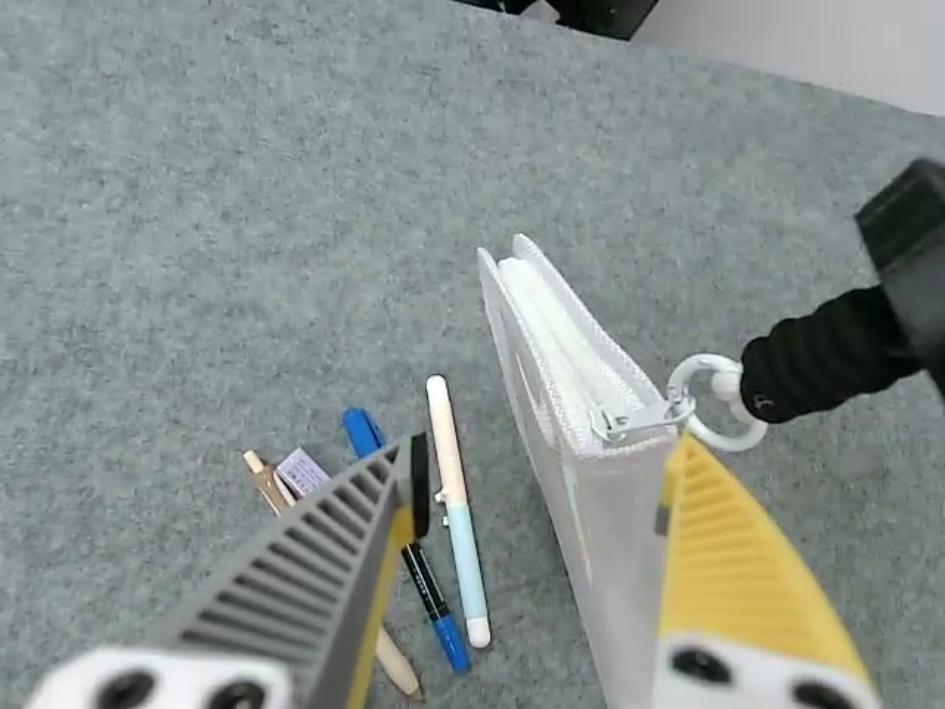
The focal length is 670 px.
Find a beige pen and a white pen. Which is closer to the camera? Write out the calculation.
Beige pen: pixel (394, 665), depth ~ 31.6 cm
White pen: pixel (440, 412), depth ~ 36.8 cm
Compare the depths: 31.6 < 36.8
Answer: beige pen
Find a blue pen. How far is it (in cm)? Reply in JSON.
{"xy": [365, 436], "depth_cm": 34.8}
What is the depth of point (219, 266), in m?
0.366
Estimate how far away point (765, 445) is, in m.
0.446
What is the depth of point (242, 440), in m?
0.337
